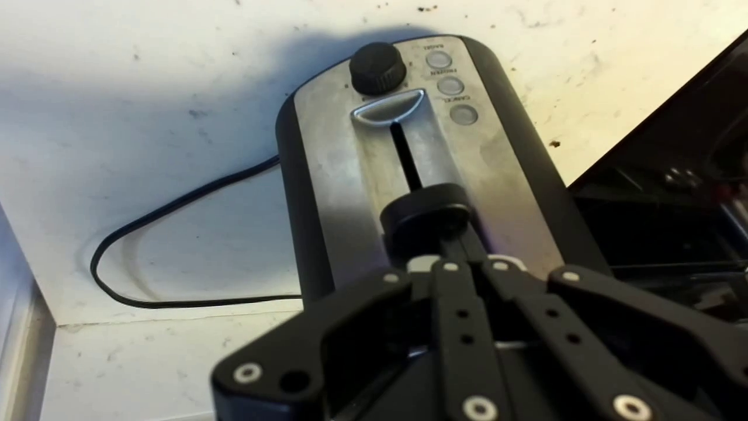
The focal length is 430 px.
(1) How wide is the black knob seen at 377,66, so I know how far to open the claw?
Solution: Approx. 2.6cm
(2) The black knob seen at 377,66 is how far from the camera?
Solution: Approx. 20.2cm
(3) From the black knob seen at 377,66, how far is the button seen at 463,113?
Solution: Approx. 4.6cm
